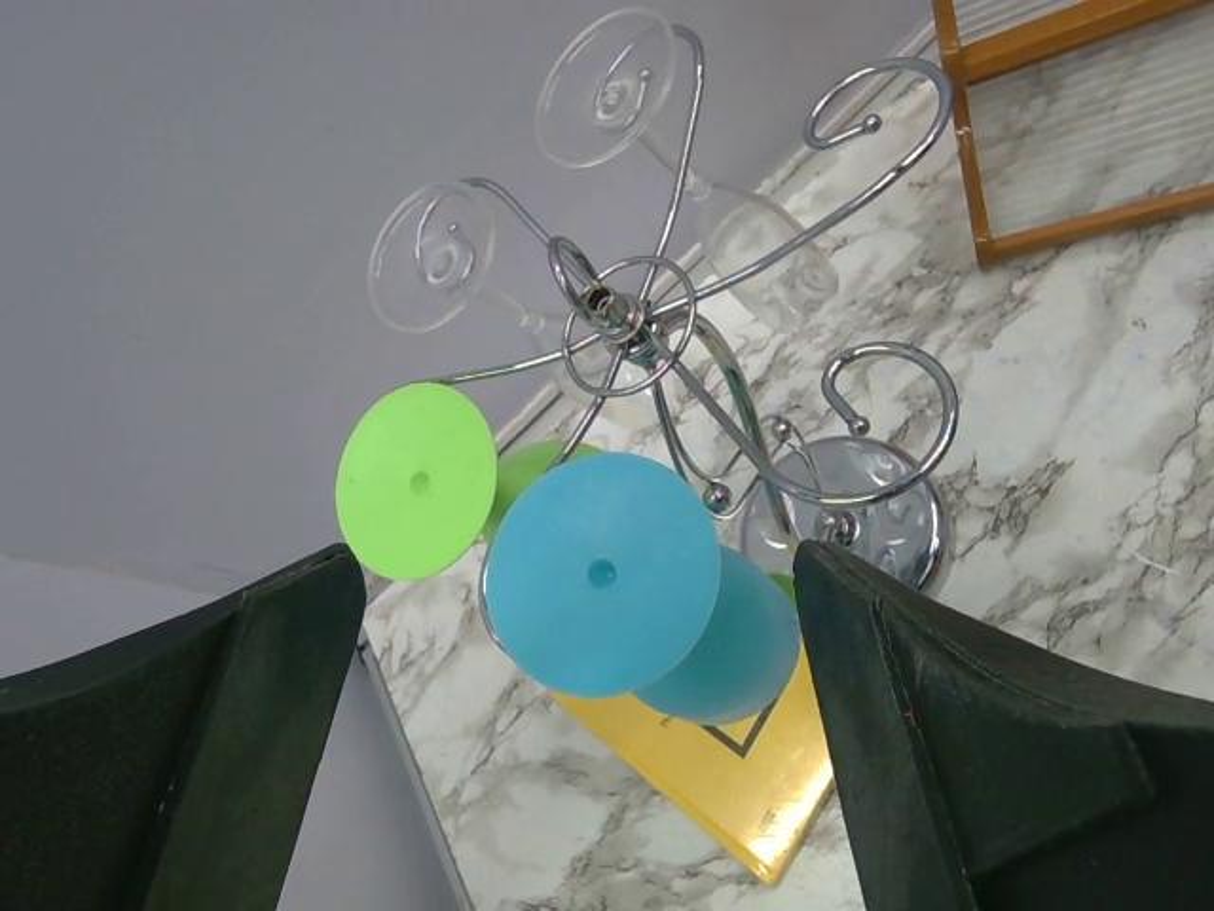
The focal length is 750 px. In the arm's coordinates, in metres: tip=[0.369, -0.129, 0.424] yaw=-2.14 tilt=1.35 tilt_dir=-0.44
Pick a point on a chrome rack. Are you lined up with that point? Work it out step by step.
Chrome rack: pixel (636, 323)
Spot straight below the gripper: (716, 629)
Offset right in the image ≈ -0.023 m
Offset up in the image ≈ 0.114 m
Image right, in the arm's axes = (cos(yaw), sin(yaw)) = (cos(-2.14), sin(-2.14)) = (-0.539, -0.842)
Image up, in the arm's axes = (-sin(yaw), cos(yaw)) = (0.842, -0.539)
Move = offset right × image right + offset up × image up = -0.023 × (-0.539, -0.842) + 0.114 × (0.842, -0.539) = (0.108, -0.042) m
New position = tip + move = (0.369, -0.129) + (0.108, -0.042) = (0.477, -0.171) m
Distance to move = √(0.108² + (-0.042)²) = 0.116 m
Lined up (within 0.02 m)? 0.116 ≥ 0.02, so no
